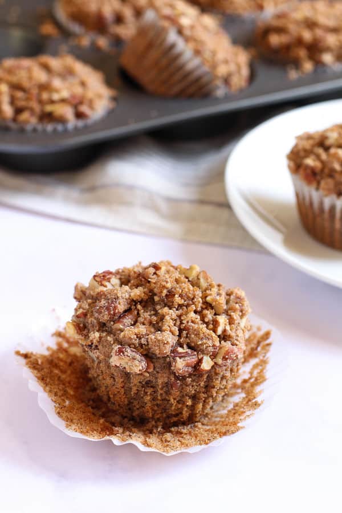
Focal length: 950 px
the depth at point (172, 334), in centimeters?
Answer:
Around 36.8 centimeters.
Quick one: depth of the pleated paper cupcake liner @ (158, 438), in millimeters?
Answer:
379 millimeters from the camera.
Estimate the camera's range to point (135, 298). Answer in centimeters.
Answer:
37.7 centimeters.
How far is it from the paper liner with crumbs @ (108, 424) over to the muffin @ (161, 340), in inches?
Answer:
Somewhere around 1.8 inches.
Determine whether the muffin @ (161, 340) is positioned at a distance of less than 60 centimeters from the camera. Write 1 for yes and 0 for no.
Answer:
1
